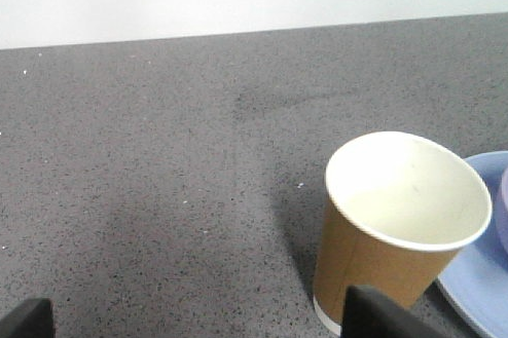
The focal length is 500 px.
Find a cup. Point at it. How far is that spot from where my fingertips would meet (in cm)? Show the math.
Where the fingertips would meet: at (196, 321), depth: about 12.0 cm
Cup: at (406, 203), depth: about 32.7 cm
Forward = object depth - fingertip depth = 32.7 - 12.0 = 20.7 cm
Right of the fingertips: about 13.6 cm
Down from the fingertips: about -2.5 cm
Distance = sqrt(forward^2 + right^2 + down^2) = sqrt(20.7^2 + 13.6^2 + (-2.5)^2) = 24.9 cm
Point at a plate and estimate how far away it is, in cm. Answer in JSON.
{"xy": [486, 288], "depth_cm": 37.7}
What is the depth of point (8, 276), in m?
0.39
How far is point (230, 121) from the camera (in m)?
0.53
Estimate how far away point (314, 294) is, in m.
0.36
